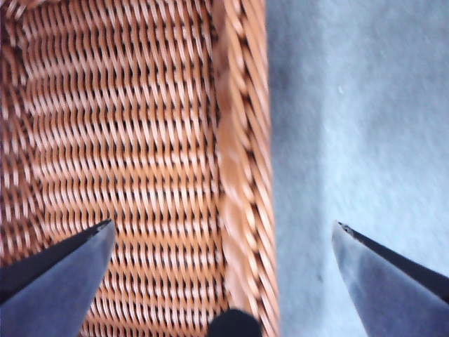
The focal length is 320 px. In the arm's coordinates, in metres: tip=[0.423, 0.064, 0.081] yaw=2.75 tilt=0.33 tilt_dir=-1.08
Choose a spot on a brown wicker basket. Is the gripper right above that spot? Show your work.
Brown wicker basket: at (135, 123)
Going straight down, the gripper lands at: (237, 218)
Gap right in the image ≈ -0.072 m
Gap up in the image ≈ 0.042 m
Image right, in the arm's axes = (cos(yaw), sin(yaw)) = (cos(2.75), sin(2.75)) = (-0.924, 0.382)
Image up, in the arm's axes = (-sin(yaw), cos(yaw)) = (-0.382, -0.924)
Move = gap right × image right + gap up × image up = -0.072 × (-0.924, 0.382) + 0.042 × (-0.382, -0.924) = (0.050, -0.066) m
New position = tip + move = (0.423, 0.064) + (0.050, -0.066) = (0.473, -0.002) m
Length of the move = √(0.050² + (-0.066)²) = 0.083 m
Lined up (within 0.02 m)? 0.083 ≥ 0.02, so no
